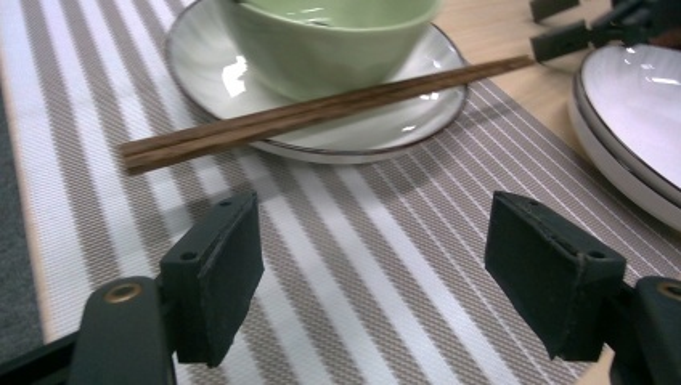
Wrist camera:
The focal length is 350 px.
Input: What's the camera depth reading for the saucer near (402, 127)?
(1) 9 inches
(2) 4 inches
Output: 1
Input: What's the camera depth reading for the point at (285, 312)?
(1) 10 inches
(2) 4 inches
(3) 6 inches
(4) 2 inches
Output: 3
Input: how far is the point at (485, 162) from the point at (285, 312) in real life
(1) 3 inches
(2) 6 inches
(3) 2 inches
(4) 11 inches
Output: 2
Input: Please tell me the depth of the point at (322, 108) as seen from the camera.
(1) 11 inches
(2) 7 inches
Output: 2
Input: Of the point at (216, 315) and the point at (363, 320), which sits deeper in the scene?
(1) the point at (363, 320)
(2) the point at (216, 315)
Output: 1
